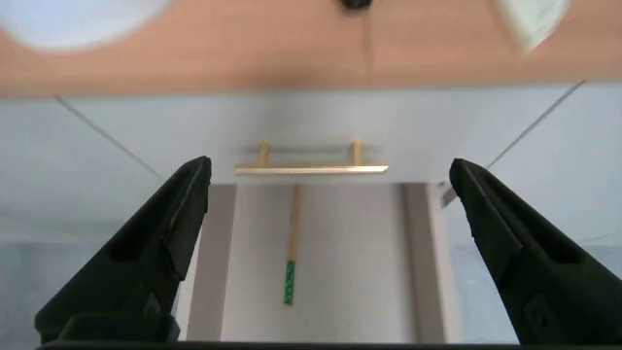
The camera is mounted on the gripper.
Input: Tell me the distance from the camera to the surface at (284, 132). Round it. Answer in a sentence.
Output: The z-distance from the camera to the surface at (284, 132) is 29 cm.
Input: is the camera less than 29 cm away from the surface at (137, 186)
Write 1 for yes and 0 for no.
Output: 0
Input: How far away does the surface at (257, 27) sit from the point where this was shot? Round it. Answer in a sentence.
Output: In this image, the depth of the surface at (257, 27) is roughly 24 cm.
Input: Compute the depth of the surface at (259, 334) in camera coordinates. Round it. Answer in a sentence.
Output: In this image, the depth of the surface at (259, 334) is roughly 53 cm.
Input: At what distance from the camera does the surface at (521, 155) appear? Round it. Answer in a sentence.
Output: The camera sees the surface at (521, 155) at a depth of 34 cm.
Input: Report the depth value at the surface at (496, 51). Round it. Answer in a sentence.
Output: The camera depth at the surface at (496, 51) is 23 cm.
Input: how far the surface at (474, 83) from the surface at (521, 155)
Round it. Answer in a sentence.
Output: The distance of the surface at (474, 83) from the surface at (521, 155) is about 17 cm.
